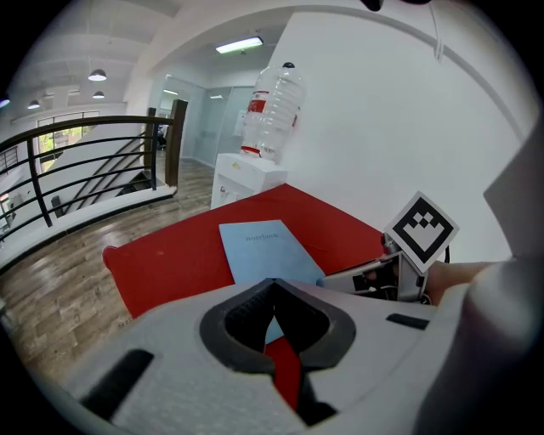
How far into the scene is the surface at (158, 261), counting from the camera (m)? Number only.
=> 0.143
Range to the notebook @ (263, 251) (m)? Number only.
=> 0.213
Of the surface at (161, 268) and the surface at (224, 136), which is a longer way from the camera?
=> surface at (224, 136)
